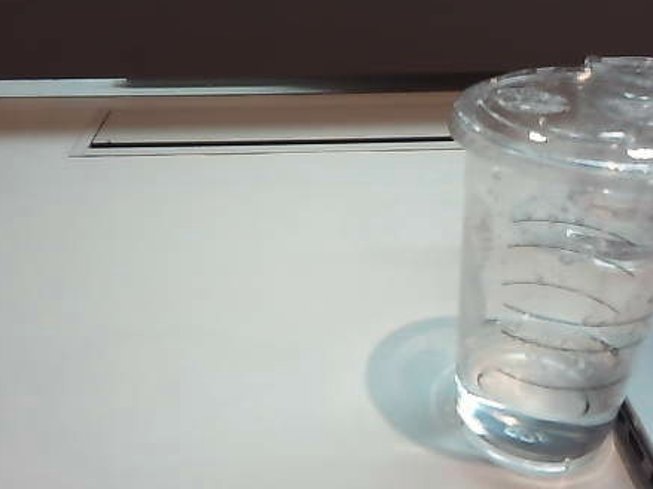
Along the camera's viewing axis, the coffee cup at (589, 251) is 0.224 meters out.
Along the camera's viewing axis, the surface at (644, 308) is 0.239 meters out.
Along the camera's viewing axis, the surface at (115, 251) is 0.439 meters out.
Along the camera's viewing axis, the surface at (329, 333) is 0.365 meters out.
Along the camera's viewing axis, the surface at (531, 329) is 0.246 meters out.
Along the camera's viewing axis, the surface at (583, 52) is 0.686 meters out.
